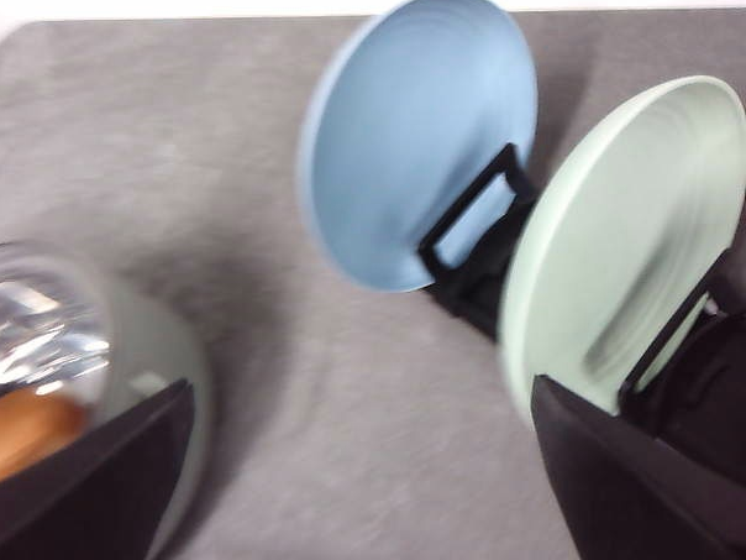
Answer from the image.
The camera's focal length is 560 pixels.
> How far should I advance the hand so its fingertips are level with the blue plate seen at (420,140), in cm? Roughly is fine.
The approach-axis offset between the TCP and the blue plate seen at (420,140) is 30 cm.
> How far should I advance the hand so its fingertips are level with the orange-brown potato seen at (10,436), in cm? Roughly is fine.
The approach-axis offset between the TCP and the orange-brown potato seen at (10,436) is 21 cm.
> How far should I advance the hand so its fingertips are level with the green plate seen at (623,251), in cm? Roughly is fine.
The approach-axis offset between the TCP and the green plate seen at (623,251) is 20 cm.
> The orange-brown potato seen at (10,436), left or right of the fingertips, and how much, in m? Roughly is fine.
Seen from the wrist camera, the orange-brown potato seen at (10,436) is offset from the fingertips by 0.24 m left.
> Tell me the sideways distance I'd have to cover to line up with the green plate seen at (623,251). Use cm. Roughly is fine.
Compared with the fingertips, the green plate seen at (623,251) sits off to the side by 15 cm right.
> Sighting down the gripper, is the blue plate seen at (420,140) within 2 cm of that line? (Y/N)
N
